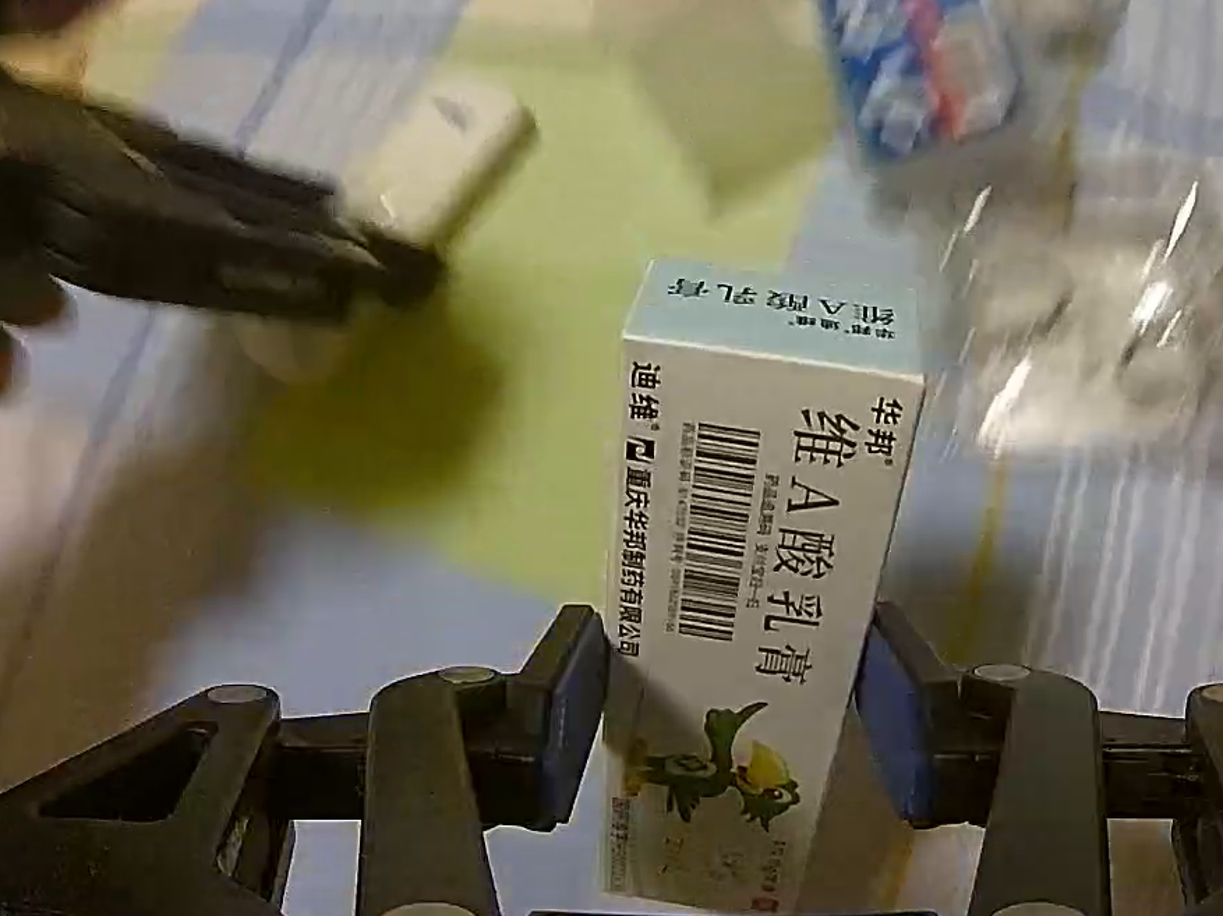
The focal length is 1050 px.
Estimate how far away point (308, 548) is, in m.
0.276
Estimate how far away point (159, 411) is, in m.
0.307
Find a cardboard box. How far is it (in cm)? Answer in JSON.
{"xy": [770, 399], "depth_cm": 10.4}
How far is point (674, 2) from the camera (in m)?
0.326
